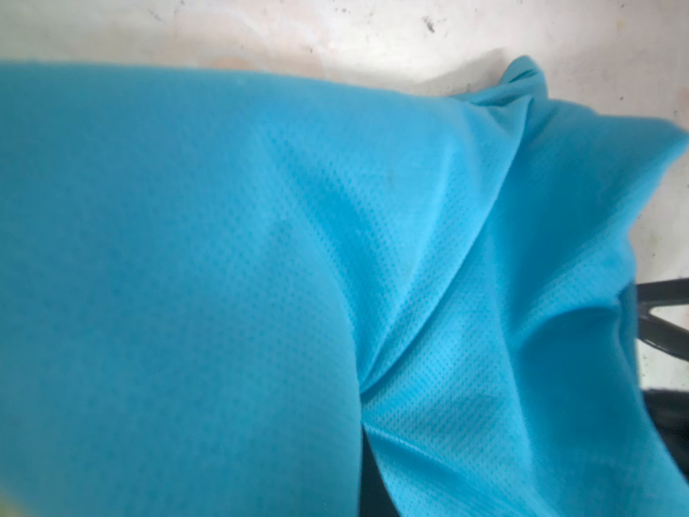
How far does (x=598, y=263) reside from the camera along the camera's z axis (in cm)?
8.8

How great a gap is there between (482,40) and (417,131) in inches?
3.17

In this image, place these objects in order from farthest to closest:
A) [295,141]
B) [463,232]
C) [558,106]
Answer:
[558,106]
[463,232]
[295,141]

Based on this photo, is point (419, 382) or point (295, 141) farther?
point (419, 382)

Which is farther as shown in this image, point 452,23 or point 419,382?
point 452,23

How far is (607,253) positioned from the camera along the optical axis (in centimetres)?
8.8

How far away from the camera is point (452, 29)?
0.116 meters

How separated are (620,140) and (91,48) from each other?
150mm

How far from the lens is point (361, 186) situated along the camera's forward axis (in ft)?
0.221

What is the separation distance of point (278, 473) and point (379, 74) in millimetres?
114

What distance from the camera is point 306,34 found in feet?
0.303

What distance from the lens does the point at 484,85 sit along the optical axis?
124 millimetres

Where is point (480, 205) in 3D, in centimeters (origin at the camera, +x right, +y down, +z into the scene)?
(3.8, -1.4, 8.5)

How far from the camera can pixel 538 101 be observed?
0.350 feet

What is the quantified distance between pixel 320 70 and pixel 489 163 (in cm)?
6.0

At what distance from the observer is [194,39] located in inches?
3.11

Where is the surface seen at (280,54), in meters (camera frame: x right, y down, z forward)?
(-0.021, -0.061, 0.089)

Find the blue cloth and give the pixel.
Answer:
(228, 269)
